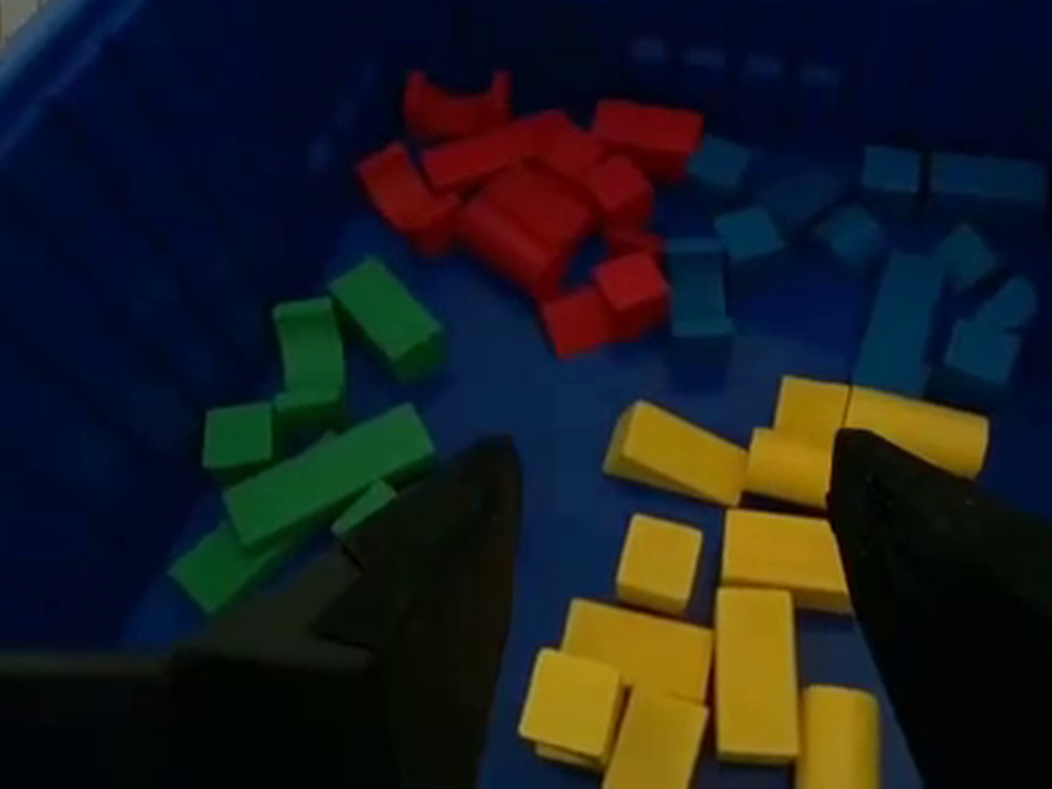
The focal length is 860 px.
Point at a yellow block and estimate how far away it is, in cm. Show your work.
Pixel: (729, 614)
Edge pixels: (715, 676), (795, 676)
Apparent size = 795 - 715 = 80 px
Real size ≈ 3.0 cm
Depth = focal length * real size / apparent size = 860 * 3.0 / 80 = 32.2 cm
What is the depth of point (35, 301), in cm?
29.2
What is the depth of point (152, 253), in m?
0.345
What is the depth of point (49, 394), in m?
0.305
